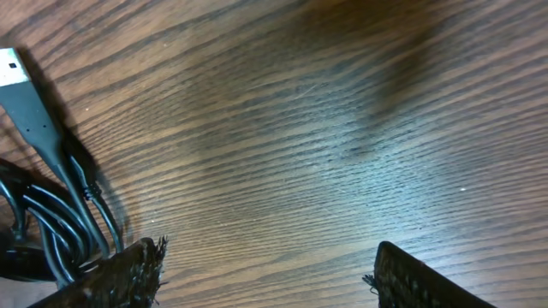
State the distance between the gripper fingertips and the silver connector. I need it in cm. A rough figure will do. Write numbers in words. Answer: Thirteen centimetres
